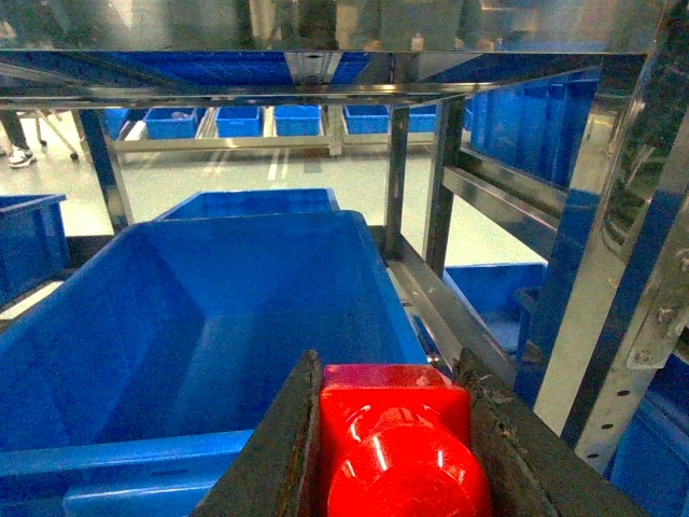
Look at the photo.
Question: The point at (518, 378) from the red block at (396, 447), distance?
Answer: Roughly 38.5 centimeters.

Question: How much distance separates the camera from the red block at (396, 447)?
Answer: Roughly 6.9 centimeters.

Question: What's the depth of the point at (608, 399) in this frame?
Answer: Roughly 43.4 centimeters.

